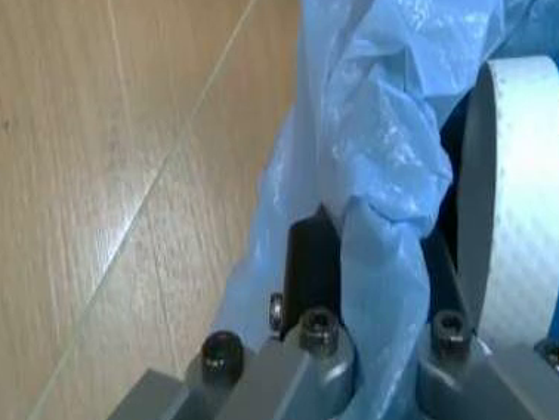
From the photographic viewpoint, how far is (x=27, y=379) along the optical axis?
0.965 ft

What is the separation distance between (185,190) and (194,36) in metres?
0.09

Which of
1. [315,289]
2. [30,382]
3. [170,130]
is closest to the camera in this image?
[315,289]

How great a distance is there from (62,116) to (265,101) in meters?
0.13

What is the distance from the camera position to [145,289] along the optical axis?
315mm

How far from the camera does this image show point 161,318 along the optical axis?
0.31 meters

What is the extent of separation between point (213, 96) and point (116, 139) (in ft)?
0.23

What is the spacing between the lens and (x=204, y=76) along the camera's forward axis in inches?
13.68

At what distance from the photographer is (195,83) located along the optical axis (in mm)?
346

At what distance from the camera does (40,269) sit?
30.7 centimetres

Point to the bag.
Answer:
[395, 14]

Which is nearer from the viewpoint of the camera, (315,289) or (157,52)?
(315,289)

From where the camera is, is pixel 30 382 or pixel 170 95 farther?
pixel 170 95

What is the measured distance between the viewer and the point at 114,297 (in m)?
0.31

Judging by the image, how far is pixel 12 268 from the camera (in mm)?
305

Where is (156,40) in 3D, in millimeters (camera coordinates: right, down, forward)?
(-86, -89, 347)

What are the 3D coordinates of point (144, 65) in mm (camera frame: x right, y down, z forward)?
(-92, -75, 343)

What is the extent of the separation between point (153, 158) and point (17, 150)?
0.271 ft
